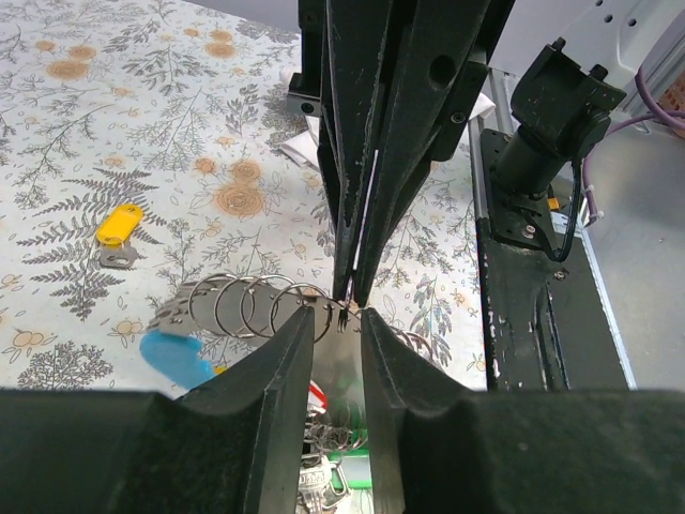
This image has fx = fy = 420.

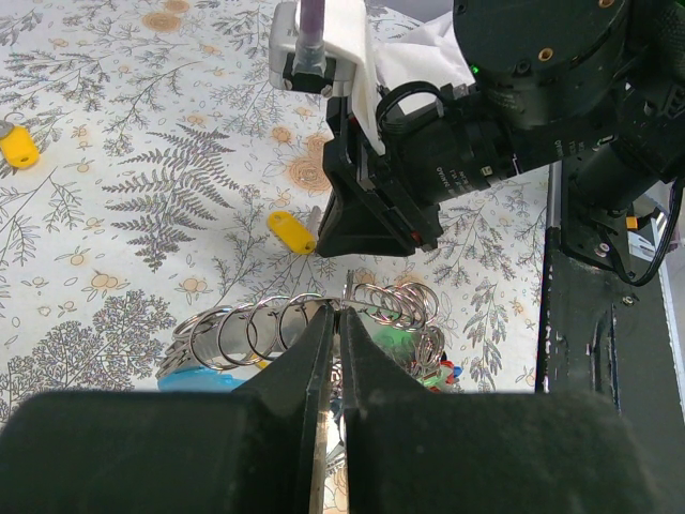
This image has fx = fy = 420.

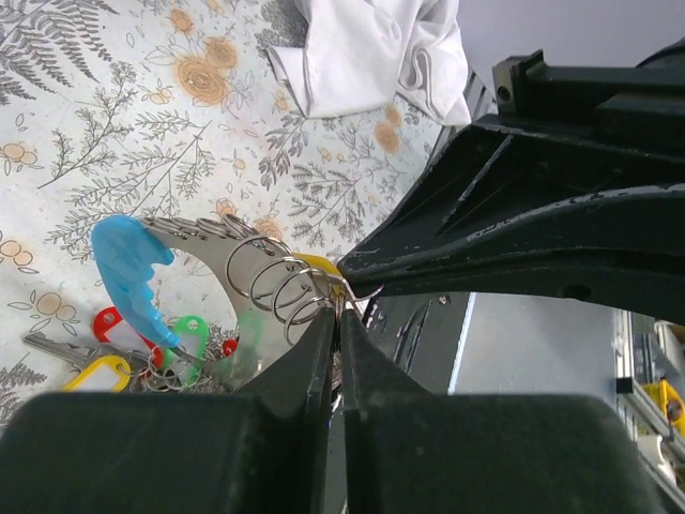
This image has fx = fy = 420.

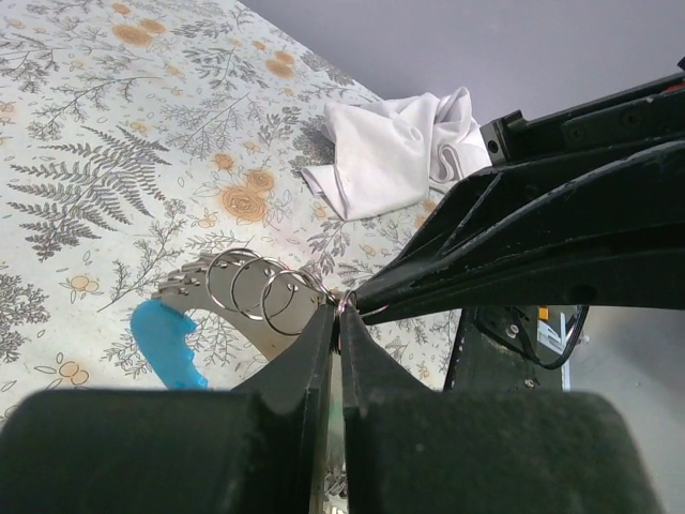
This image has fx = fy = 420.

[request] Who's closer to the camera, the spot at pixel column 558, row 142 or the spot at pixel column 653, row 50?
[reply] the spot at pixel column 558, row 142
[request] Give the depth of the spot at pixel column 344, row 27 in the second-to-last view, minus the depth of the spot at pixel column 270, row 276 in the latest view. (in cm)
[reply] 27.7 cm
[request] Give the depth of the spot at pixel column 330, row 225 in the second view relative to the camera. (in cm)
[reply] 28.6 cm
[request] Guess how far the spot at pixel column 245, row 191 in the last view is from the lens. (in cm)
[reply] 38.9 cm
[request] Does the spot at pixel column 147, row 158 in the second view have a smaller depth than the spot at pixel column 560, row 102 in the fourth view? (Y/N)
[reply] Y
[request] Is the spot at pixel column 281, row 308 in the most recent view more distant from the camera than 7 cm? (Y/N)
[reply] Y
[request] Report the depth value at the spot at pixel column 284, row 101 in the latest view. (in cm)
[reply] 51.9 cm
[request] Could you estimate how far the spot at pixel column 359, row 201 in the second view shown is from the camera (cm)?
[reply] 25.0 cm
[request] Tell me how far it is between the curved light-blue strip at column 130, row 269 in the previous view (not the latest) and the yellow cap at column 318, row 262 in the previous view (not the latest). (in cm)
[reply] 7.9 cm
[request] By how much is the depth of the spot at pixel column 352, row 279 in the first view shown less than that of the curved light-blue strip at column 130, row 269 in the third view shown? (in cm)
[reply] 2.4 cm
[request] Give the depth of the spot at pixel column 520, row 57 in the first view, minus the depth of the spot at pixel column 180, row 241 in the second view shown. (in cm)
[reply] 35.5 cm
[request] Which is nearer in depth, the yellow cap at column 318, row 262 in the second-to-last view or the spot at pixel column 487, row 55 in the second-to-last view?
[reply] the yellow cap at column 318, row 262 in the second-to-last view
